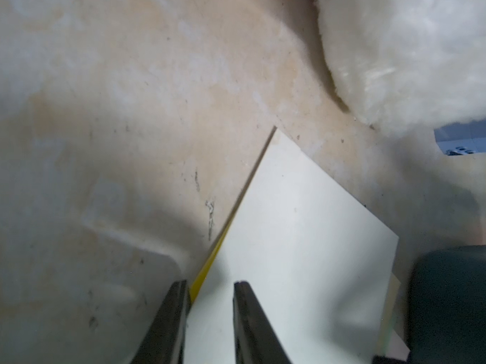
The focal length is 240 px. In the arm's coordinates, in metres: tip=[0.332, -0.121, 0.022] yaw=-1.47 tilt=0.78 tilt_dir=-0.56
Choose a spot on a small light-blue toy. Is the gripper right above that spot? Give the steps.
Small light-blue toy: at (485, 137)
Where the gripper would land: (202, 284)
Gap right in the picture ≈ 0.280 m
Gap up in the picture ≈ 0.081 m
Picture right, in the arm's axes = (cos(yaw), sin(yaw)) = (cos(-1.47), sin(-1.47)) = (0.101, -0.995)
Picture up, in the arm's axes = (-sin(yaw), cos(yaw)) = (0.995, 0.101)
Move = gap right × picture right + gap up × picture up = 0.280 × (0.101, -0.995) + 0.081 × (0.995, 0.101) = (0.109, -0.270) m
New position = tip + move = (0.332, -0.121) + (0.109, -0.270) = (0.441, -0.391) m
Distance to move = √(0.109² + (-0.270)²) = 0.291 m
Lined up (within 0.02 m)? 0.291 ≥ 0.02, so no
